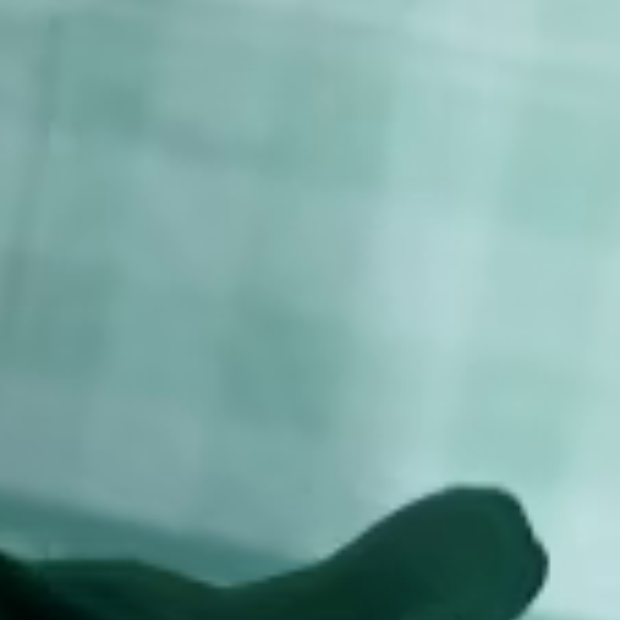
**Question:** At what distance from the camera does pixel column 337, row 447 appear in inches? Spell it out.
**Answer:** Seventeen inches.

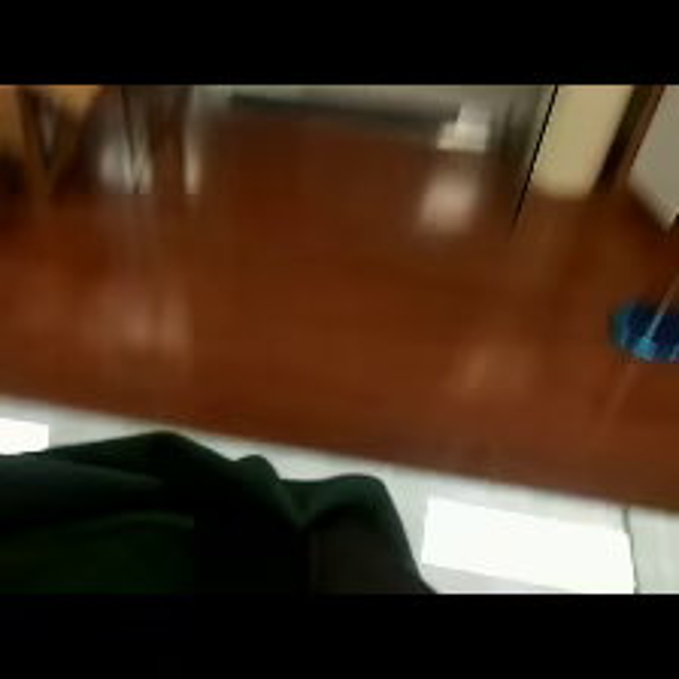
**Question:** At what distance from the camera does pixel column 483, row 531 appear in inches? Spell it out.
**Answer:** Thirty inches.

